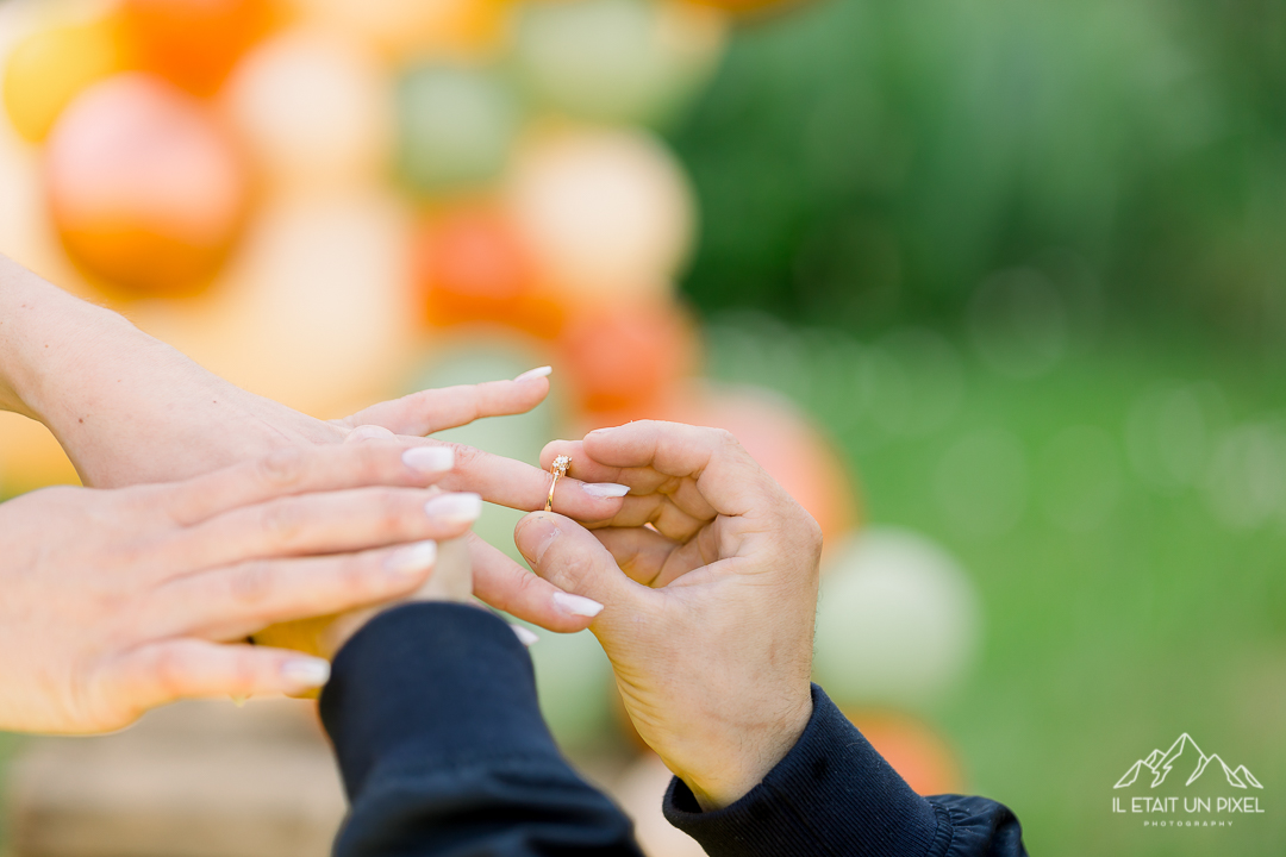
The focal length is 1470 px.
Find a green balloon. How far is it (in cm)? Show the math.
Pixel: (453, 127)
Edge pixels: (419, 191), (482, 70)
Span in pixels = √((482 - 419)² + (191 - 70)²) = 136 px
Real span ≈ 15.5 cm
Distance from the camera = focal length · real span / span in pixels = 1470 · 15.5 / 136 = 167.5 cm
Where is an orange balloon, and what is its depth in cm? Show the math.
Pixel: (143, 187)
Edge pixels: (97, 83), (192, 289)
Span in pixels = √((192 - 97)² + (289 - 83)²) = 227 px
Real span ≈ 24.1 cm
Distance from the camera = focal length · real span / span in pixels = 1470 · 24.1 / 227 = 156.1 cm
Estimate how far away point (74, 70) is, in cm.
165.4
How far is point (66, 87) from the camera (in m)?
1.648
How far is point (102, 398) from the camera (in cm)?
103.0
